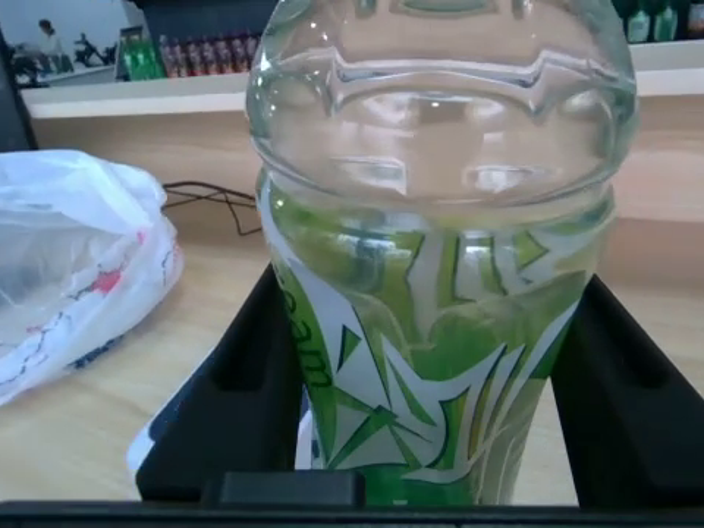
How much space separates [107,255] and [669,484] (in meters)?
0.629

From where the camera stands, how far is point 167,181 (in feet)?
2.531

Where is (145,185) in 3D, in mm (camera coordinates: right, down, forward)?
(-222, -85, 532)

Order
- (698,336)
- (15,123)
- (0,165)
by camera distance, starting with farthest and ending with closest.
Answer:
(15,123) > (0,165) > (698,336)

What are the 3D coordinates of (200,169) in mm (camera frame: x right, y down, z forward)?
(-224, -141, 728)

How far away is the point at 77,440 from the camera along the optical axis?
1.218 feet

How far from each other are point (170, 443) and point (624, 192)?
1.723 feet

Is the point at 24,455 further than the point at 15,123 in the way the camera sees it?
No

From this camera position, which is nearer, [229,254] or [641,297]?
[641,297]

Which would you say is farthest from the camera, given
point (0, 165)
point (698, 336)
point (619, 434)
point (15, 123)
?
point (15, 123)

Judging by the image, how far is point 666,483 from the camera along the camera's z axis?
0.199 feet

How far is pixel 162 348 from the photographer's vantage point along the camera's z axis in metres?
0.451

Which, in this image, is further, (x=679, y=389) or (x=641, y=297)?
(x=641, y=297)

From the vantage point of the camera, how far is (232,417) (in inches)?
2.99

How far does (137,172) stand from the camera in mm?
540

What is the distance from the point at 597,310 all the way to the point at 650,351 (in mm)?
15

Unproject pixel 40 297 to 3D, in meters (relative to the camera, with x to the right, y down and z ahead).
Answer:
(-0.356, 0.038, 0.572)

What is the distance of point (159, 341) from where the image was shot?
0.463 metres

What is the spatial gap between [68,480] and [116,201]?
0.990 feet

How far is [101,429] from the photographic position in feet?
1.236

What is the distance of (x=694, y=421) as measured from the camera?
0.069 meters

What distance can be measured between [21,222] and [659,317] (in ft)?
2.137

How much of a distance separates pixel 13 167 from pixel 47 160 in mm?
31
